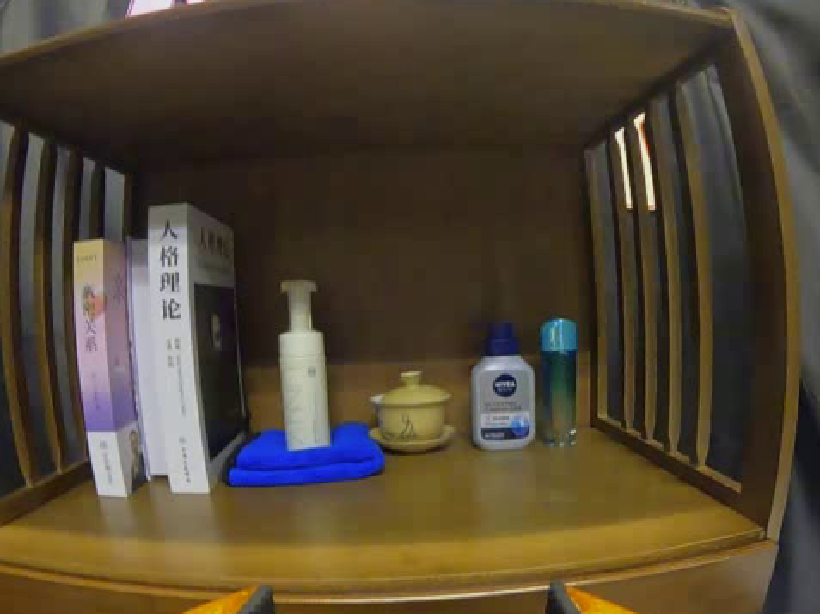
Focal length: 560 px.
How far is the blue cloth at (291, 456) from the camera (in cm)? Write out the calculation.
Physical size ≈ 12.1 cm
Edge pixels: (234, 461), (378, 449)
Size in the image = √((378 − 234)² + (461 − 449)²) = 144 px
Distance = focal length × physical size ÷ size in the image = 560 × 12.1 ÷ 144 = 47.1 cm
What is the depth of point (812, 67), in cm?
84.2
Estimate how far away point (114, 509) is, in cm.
36.8
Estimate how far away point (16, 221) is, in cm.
33.8
